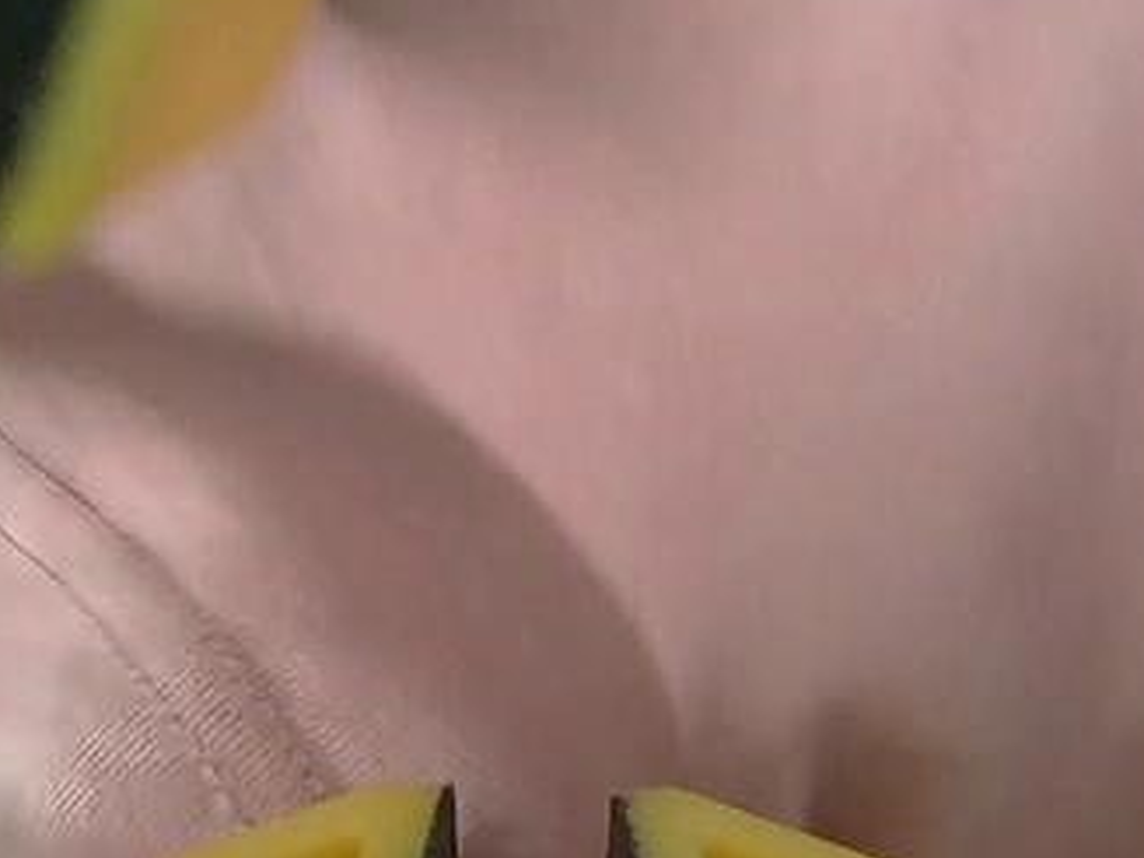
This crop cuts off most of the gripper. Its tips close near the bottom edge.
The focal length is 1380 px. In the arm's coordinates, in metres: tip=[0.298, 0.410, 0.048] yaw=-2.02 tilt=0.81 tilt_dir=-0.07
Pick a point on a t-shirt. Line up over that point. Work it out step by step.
T-shirt: pixel (977, 222)
Spot straight below the gripper: (652, 830)
Offset right in the picture ≈ 0.032 m
Offset up in the picture ≈ 0.052 m
Picture right, in the arm's axes = (cos(yaw), sin(yaw)) = (cos(-2.02), sin(-2.02)) = (-0.434, -0.901)
Picture up, in the arm's axes = (-sin(yaw), cos(yaw)) = (0.901, -0.434)
Move = offset right * picture right + offset up * picture up = 0.032 * (-0.434, -0.901) + 0.052 * (0.901, -0.434) = (0.033, -0.051) m
New position = tip + move = (0.298, 0.410) + (0.033, -0.051) = (0.331, 0.359) m
Distance to move = sqrt(0.033^2 + (-0.051)^2) = 0.061 m
Already lined up (within 0.02 m)? 0.061 >= 0.02, so no
